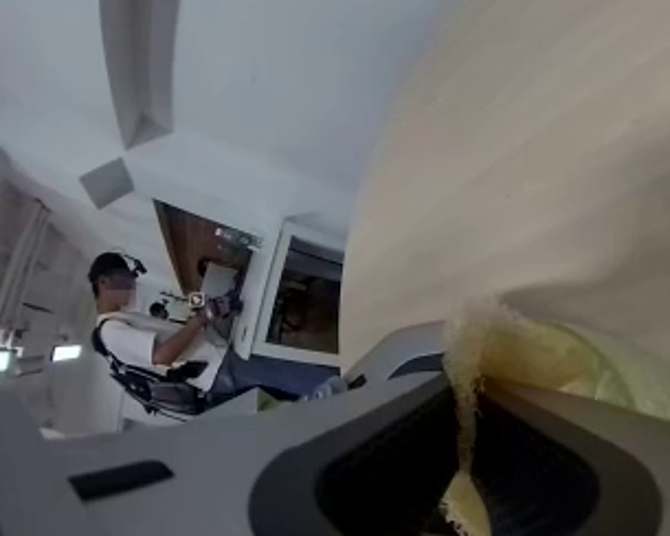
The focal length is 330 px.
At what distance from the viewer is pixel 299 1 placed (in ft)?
2.132

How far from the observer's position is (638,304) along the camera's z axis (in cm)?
13.1

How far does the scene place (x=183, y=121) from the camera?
124.5 cm

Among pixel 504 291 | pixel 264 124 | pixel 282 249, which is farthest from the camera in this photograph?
pixel 282 249

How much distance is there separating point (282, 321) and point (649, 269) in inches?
117.87

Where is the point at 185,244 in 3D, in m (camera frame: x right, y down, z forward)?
(-1.145, -0.147, 2.677)

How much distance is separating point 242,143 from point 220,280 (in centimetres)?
132.5

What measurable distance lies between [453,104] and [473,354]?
1.219 feet

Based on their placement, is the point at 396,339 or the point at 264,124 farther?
the point at 264,124

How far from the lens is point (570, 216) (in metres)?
0.184

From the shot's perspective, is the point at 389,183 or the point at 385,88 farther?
the point at 385,88

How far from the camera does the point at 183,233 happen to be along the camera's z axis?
248.3cm

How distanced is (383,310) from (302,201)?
112.0 centimetres

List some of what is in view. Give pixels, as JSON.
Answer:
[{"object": "thin yellowish mesh scrubber", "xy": [473, 378]}]

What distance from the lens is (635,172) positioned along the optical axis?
14.0 centimetres

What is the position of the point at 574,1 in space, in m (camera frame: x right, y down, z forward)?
(0.215, -0.264, 0.201)

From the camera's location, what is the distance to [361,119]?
99.0cm

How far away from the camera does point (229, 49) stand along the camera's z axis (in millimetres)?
849
